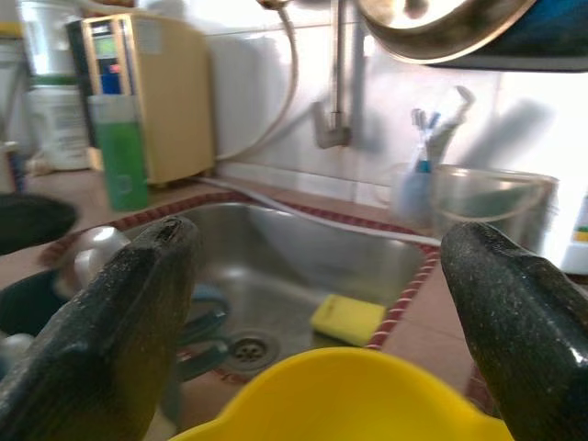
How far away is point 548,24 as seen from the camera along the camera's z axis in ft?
1.26

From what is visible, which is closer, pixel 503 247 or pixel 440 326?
pixel 503 247

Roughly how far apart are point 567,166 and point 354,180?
0.993 ft

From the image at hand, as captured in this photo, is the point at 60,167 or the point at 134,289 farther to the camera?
the point at 60,167

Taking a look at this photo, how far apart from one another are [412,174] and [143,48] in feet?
1.51

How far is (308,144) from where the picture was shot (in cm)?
65.4

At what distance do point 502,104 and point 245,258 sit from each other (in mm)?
465

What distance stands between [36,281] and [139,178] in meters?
0.42

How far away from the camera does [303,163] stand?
0.67 m

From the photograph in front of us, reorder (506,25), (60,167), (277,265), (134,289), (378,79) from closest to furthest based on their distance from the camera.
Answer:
(134,289) < (506,25) < (378,79) < (277,265) < (60,167)

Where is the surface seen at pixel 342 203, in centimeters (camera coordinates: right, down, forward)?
(7.9, -2.1, 62.4)

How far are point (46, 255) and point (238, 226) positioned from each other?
0.30 m

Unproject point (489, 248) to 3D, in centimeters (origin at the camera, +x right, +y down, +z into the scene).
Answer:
(4.3, 0.7, 8.1)

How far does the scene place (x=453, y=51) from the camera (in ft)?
1.46

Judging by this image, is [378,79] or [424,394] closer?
[424,394]

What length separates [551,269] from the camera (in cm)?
6.9

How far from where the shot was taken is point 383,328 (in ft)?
1.02

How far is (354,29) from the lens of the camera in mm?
549

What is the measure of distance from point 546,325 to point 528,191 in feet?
1.32

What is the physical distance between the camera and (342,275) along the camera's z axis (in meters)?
0.57

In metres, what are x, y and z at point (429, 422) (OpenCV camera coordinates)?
(0.052, 0.080, 0.142)

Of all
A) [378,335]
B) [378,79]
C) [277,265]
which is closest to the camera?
[378,335]

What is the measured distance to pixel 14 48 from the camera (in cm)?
78.6
